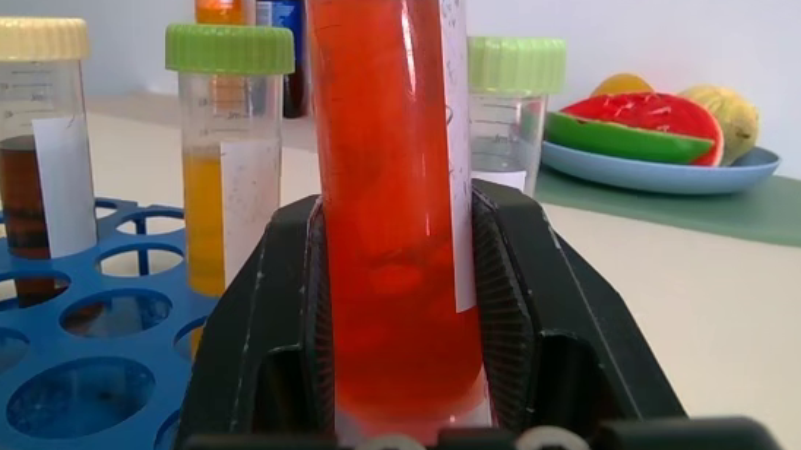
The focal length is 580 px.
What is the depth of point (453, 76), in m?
0.090
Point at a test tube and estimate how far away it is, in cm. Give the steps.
Pixel: (28, 57)
Endpoints: (23, 18), (33, 258)
Apparent size = √((33 − 23)² + (258 − 18)²) = 240 px
Actual size ≈ 7.7 cm
Distance = focal length × actual size ÷ apparent size = 580 × 7.7 ÷ 240 = 18.6 cm
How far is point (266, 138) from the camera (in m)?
0.170
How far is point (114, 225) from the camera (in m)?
0.224
